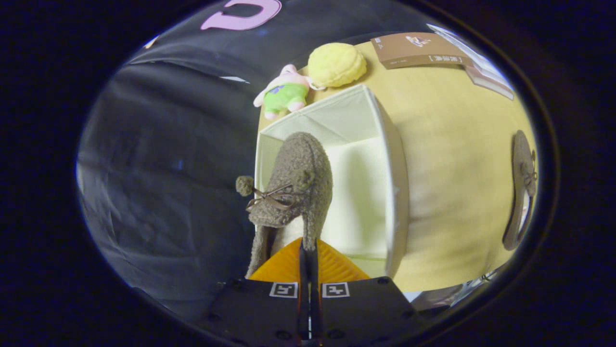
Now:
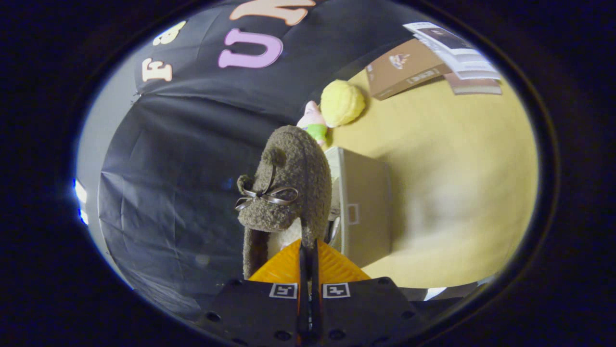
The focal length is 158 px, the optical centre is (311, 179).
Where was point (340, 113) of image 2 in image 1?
[337, 70]
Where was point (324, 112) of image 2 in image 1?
[312, 70]
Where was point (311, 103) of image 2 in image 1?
[290, 66]
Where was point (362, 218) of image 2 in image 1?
[400, 214]
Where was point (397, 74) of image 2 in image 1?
[416, 49]
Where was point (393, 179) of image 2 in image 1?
[407, 158]
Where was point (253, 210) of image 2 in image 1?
moved
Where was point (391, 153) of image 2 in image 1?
[403, 125]
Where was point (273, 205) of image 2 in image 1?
moved
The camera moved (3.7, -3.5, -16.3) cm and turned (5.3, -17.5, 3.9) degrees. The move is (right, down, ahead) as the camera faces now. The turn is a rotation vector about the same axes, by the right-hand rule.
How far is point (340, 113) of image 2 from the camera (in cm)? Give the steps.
Match in image 1: (337, 70)
Lens distortion: too large to triangulate
Depth by eye ≈ 43.9 cm
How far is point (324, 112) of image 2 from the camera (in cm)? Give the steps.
Match in image 1: (312, 70)
Lens distortion: too large to triangulate
Depth by eye ≈ 49.4 cm
